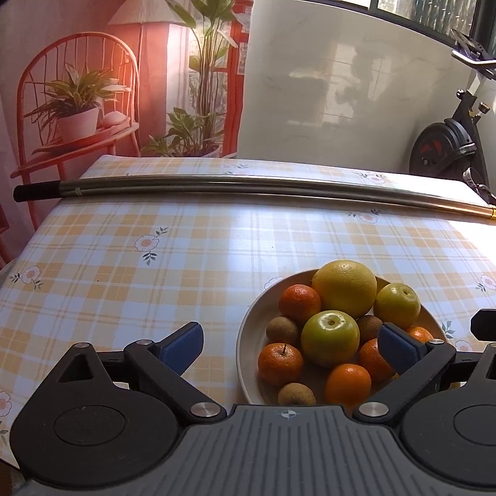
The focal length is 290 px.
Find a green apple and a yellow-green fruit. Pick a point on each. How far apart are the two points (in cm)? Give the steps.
Green apple: pixel (331, 334), depth ≈ 21.2 cm
Yellow-green fruit: pixel (346, 286), depth ≈ 24.9 cm
Difference in the image plane ≈ 3.8 cm
Depth difference = 24.9 - 21.2 = 3.7 cm
Straight-line distance = √(difference in the image plane² + depth difference²) = √(3.8² + 3.7²) = 5.3 cm
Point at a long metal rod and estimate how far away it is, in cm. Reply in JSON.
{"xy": [183, 183], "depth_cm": 40.1}
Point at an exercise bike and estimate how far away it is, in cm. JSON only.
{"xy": [448, 150], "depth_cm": 115.5}
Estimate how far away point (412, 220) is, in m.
0.452
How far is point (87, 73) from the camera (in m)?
0.533
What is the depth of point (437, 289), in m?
0.334
